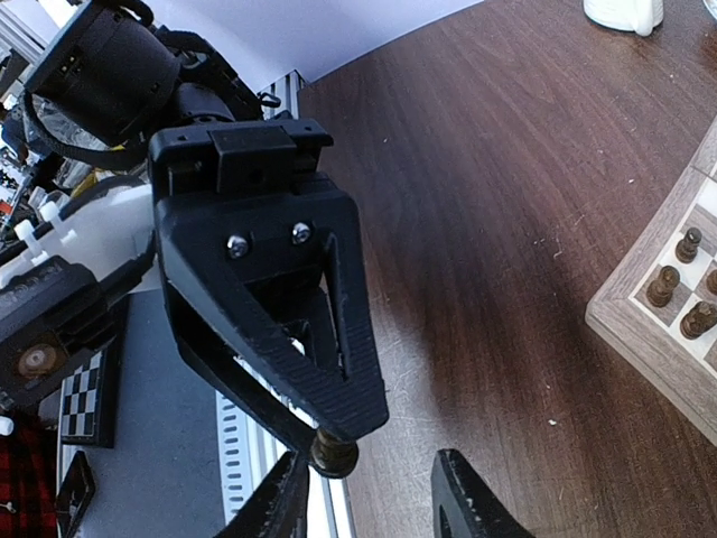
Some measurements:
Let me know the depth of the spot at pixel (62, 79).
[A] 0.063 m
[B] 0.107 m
B
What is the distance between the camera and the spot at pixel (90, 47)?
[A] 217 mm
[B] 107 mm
B
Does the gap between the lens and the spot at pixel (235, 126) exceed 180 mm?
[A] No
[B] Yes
A
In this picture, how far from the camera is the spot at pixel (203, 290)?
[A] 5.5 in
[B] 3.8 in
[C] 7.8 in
B
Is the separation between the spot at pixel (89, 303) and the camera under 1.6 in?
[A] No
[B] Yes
A
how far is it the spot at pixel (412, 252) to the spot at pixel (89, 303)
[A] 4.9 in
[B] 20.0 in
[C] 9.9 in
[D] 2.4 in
C
